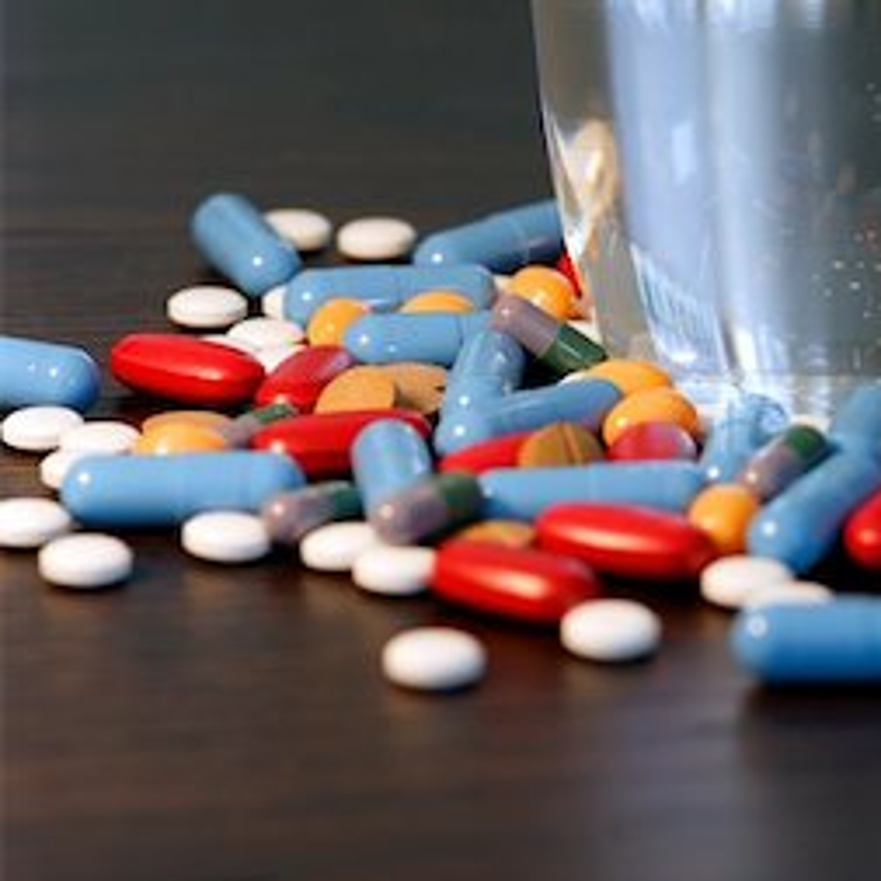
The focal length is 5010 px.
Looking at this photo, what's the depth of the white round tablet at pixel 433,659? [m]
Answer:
0.407 m
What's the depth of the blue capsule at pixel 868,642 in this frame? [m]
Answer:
0.406 m
